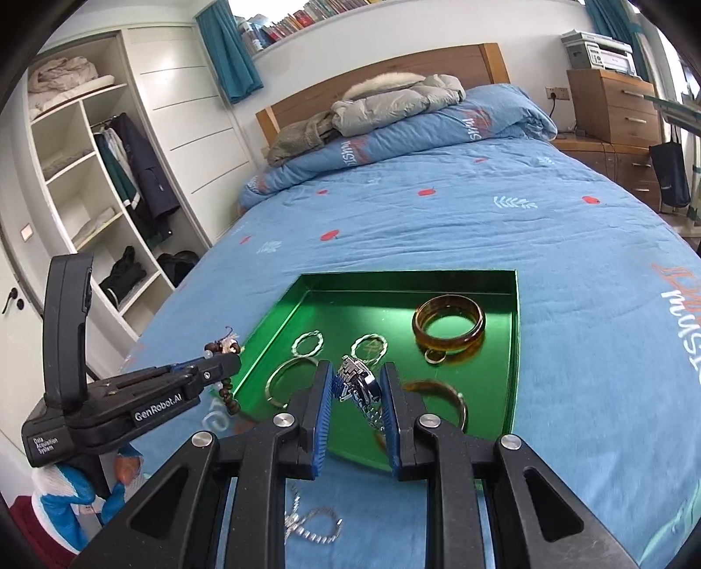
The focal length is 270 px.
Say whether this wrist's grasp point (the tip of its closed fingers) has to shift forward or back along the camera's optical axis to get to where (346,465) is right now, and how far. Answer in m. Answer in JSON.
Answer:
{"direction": "forward", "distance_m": 0.065}

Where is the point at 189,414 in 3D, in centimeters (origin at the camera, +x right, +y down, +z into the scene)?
(-22.7, 15.8, 29.2)

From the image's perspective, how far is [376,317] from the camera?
0.322 m

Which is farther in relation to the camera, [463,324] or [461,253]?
[461,253]

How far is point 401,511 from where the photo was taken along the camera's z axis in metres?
0.150

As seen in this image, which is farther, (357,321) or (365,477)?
(357,321)

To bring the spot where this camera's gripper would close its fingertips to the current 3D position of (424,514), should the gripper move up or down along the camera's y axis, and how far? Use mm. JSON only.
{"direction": "down", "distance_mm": 118}

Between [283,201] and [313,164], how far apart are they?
25.6 centimetres

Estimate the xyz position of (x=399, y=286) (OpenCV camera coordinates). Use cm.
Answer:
(5.3, -1.5, 33.6)

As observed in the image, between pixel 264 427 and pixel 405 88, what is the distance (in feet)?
4.489

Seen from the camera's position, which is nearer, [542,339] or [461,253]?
[542,339]

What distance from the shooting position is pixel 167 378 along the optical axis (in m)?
0.121

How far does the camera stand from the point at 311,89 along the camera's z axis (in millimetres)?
1272

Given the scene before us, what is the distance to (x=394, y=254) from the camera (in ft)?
1.390

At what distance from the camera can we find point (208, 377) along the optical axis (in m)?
0.161

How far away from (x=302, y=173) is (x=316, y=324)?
104.0cm

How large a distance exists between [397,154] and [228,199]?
109.7 centimetres

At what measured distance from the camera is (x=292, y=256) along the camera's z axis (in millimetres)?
549

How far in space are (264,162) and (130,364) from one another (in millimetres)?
1698

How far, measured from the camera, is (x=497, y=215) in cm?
42.3

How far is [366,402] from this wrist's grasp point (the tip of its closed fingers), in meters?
0.021

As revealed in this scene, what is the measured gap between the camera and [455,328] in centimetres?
26.9

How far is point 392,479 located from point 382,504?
0.022 m

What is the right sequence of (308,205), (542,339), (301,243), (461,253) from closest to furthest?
(542,339), (461,253), (301,243), (308,205)

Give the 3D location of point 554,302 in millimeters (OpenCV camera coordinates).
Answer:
(219, 4, 241)

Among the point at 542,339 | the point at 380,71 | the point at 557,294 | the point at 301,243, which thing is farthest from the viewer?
the point at 380,71

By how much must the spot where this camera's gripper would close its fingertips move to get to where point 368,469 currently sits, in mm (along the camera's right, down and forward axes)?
(8, 100, 56)
